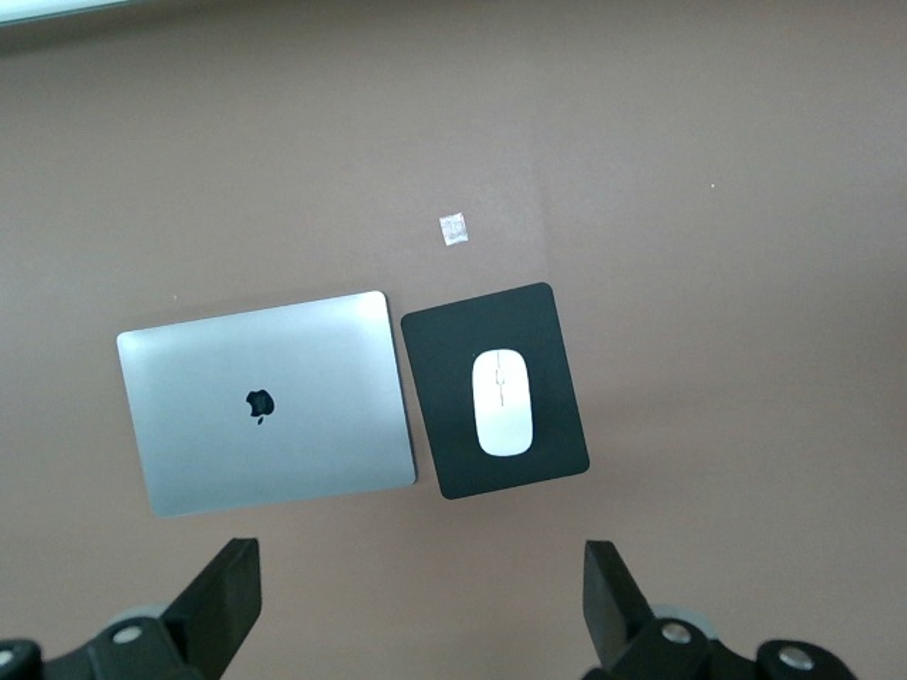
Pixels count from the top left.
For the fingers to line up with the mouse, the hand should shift 56 mm right.
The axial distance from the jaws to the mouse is 405 mm.
